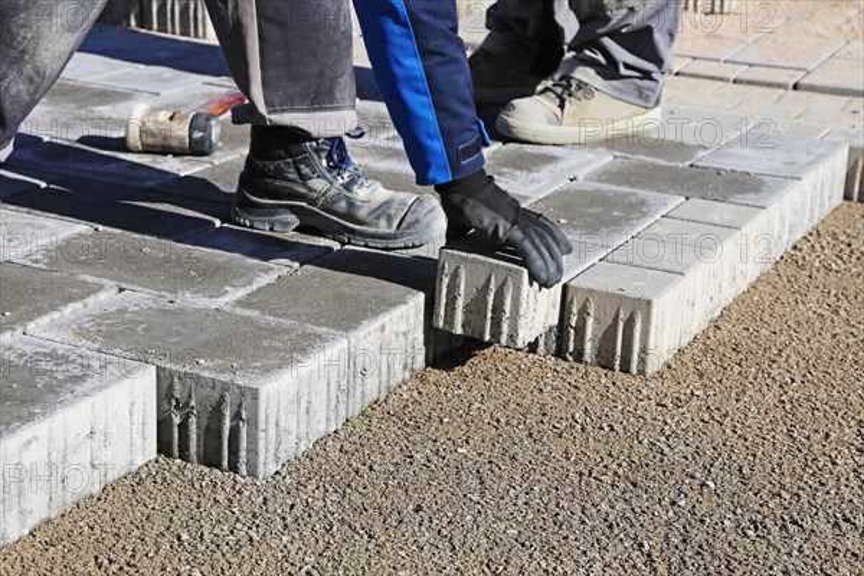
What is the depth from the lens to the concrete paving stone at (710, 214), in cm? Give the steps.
Opposite edges: (675, 208), (764, 223)
Physical size across the line of sight ≈ 24.7 cm
Size in pixels = sqrt((764 - 675)^2 + (223 - 208)^2) = 90 px
Focal length ≈ 1460 px
Distance from the camera = focal length * physical size / size in pixels = 1460 * 24.7 / 90 = 400.7 cm
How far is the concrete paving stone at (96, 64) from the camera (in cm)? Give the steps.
Opposite edges: (69, 61), (141, 66)
Physical size across the line of sight ≈ 27.2 cm
Size in pixels = sqrt((141 - 69)^2 + (66 - 61)^2) = 72 px
Distance from the camera = focal length * physical size / size in pixels = 1460 * 27.2 / 72 = 551.6 cm
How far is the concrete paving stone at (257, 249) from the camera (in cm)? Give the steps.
Opposite edges: (178, 240), (338, 246)
Physical size across the line of sight ≈ 39.9 cm
Size in pixels = sqrt((338 - 178)^2 + (246 - 240)^2) = 160 px
Distance from the camera = focal length * physical size / size in pixels = 1460 * 39.9 / 160 = 364.1 cm
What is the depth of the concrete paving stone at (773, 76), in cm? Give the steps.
Opposite edges: (738, 74), (798, 80)
Physical size across the line of sight ≈ 23.9 cm
Size in pixels = sqrt((798 - 738)^2 + (80 - 74)^2) = 60 px
Distance from the camera = focal length * physical size / size in pixels = 1460 * 23.9 / 60 = 581.6 cm
